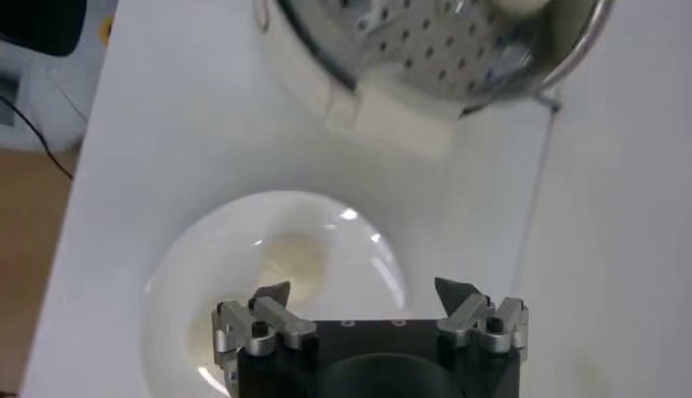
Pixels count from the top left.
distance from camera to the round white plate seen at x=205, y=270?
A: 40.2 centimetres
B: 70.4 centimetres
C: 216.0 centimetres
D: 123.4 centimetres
A
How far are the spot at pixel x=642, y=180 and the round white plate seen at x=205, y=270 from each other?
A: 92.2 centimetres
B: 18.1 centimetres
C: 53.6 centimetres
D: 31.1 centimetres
C
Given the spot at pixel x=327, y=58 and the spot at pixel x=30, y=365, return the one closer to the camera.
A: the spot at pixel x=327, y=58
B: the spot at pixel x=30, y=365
A
